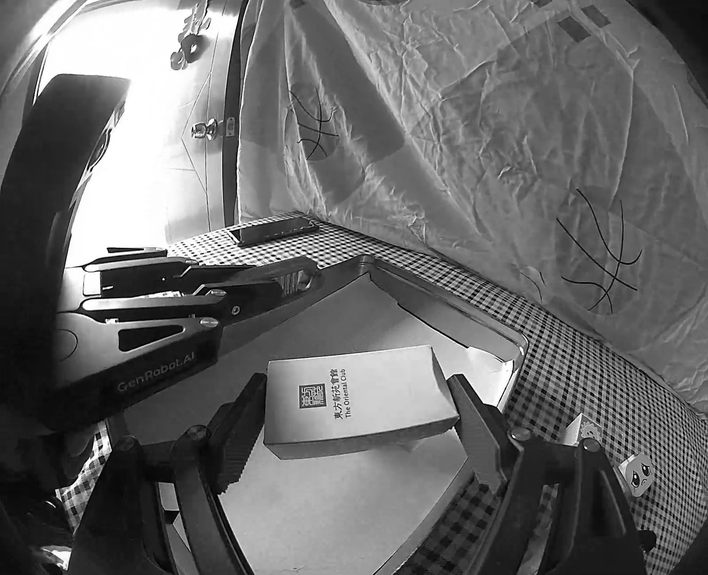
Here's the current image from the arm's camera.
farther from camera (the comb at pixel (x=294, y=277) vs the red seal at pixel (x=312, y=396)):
the comb
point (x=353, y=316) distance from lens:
272 mm
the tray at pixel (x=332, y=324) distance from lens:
258 mm
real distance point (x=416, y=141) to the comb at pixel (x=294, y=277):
316 mm
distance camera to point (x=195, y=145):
636 mm
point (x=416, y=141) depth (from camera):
350 mm
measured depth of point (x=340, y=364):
115 mm
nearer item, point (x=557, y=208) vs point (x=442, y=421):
point (x=442, y=421)
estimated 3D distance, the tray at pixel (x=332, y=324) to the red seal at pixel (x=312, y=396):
155 mm
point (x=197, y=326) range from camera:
88 mm
